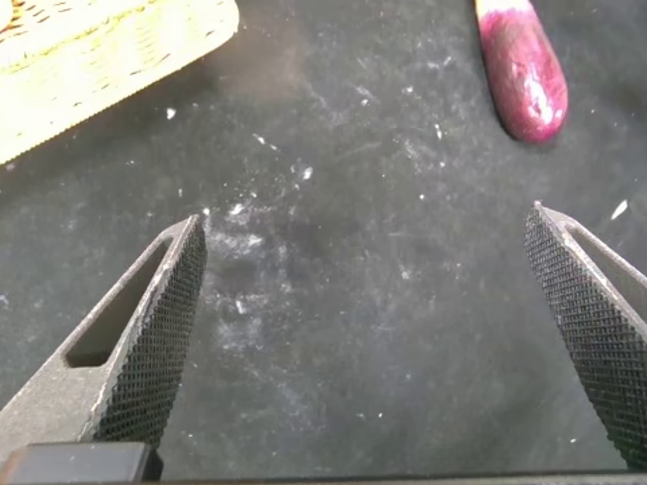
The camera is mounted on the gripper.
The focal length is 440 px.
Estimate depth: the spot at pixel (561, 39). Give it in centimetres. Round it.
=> 35 cm
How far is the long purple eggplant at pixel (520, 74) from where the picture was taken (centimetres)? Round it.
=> 29 cm
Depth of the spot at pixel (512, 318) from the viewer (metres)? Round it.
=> 0.27 m
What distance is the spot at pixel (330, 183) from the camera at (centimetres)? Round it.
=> 27 cm
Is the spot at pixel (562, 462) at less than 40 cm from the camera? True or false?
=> true
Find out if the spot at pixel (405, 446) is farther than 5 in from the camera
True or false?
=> true
